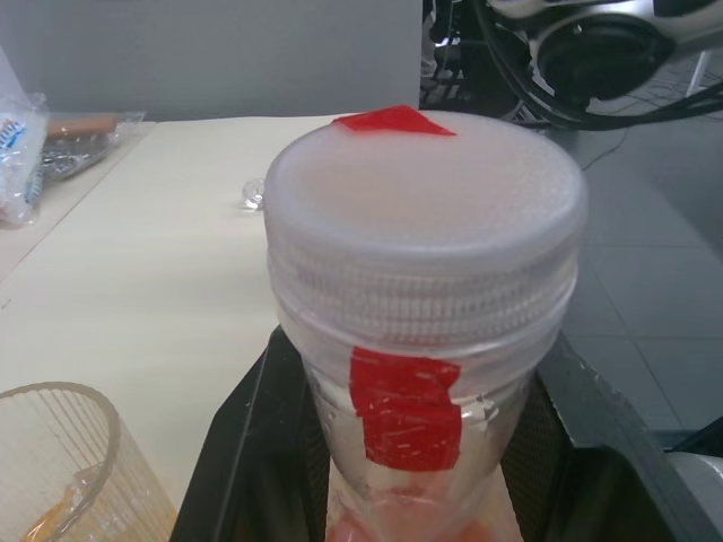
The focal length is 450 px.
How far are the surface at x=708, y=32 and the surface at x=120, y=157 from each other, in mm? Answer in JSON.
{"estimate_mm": 582}
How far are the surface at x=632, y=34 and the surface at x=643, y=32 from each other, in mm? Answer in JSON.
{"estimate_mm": 6}
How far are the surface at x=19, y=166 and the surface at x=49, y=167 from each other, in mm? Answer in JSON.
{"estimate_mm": 57}
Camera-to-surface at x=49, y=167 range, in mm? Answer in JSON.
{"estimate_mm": 482}
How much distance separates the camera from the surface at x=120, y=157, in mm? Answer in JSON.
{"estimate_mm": 556}
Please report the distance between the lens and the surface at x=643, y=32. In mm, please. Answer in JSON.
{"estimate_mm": 231}
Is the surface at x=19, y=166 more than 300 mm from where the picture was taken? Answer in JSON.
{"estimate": true}
